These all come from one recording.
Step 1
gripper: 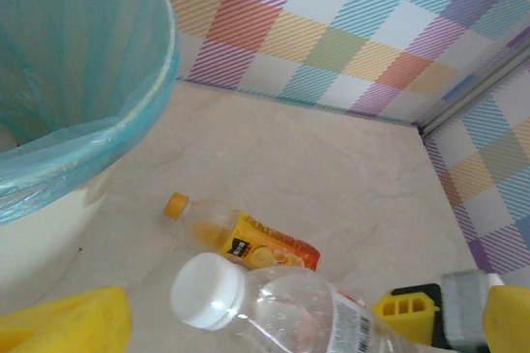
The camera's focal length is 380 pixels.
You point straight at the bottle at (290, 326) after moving 7mm left and 87mm down.
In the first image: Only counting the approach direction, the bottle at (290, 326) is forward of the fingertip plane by 68mm.
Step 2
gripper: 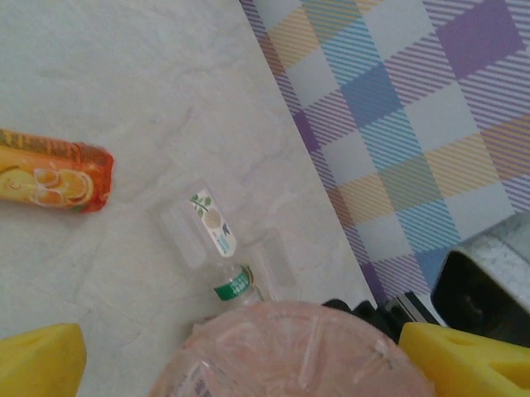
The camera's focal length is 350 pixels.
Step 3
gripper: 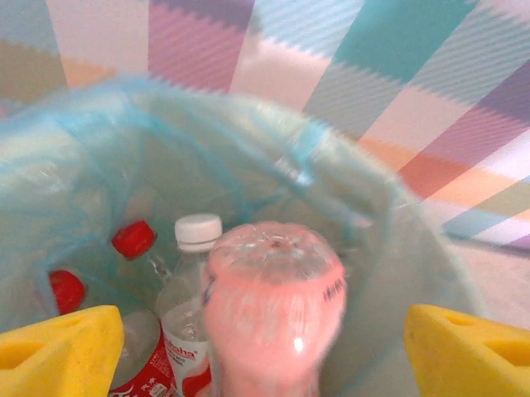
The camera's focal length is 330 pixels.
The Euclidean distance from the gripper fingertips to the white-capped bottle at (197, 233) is 130mm.
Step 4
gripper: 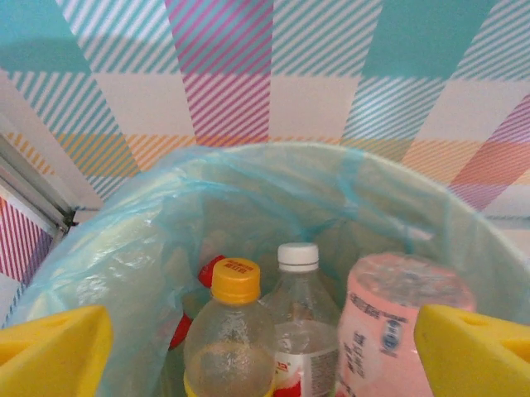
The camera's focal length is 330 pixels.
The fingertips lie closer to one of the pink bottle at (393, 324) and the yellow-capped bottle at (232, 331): the pink bottle.
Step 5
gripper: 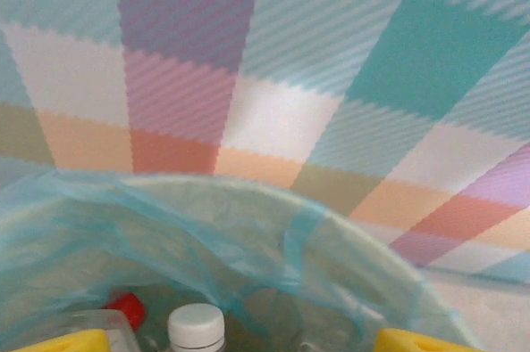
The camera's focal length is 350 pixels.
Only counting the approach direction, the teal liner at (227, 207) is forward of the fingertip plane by 84mm.
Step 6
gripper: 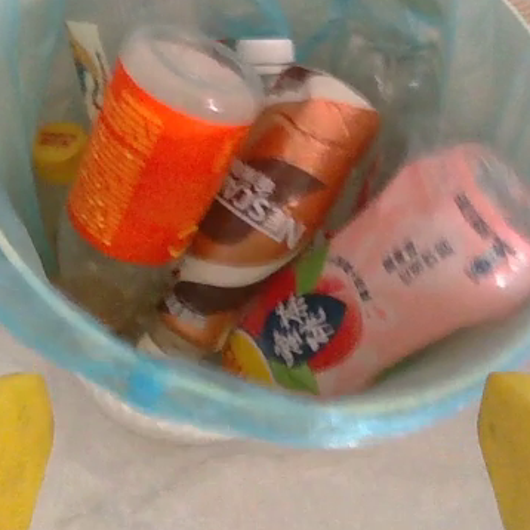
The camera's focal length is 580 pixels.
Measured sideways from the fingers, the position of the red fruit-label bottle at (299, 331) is 17mm right.
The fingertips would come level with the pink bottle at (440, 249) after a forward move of 110mm.
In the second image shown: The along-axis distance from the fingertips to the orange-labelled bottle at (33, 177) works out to 188mm.
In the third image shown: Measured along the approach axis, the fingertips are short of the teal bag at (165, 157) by 131mm.
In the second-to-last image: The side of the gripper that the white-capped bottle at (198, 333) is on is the left.
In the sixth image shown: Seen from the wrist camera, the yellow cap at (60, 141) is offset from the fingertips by 99mm left.
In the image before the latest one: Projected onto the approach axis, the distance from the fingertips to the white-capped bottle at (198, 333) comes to 75mm.
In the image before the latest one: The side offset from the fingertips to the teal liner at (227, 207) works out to 6mm left.
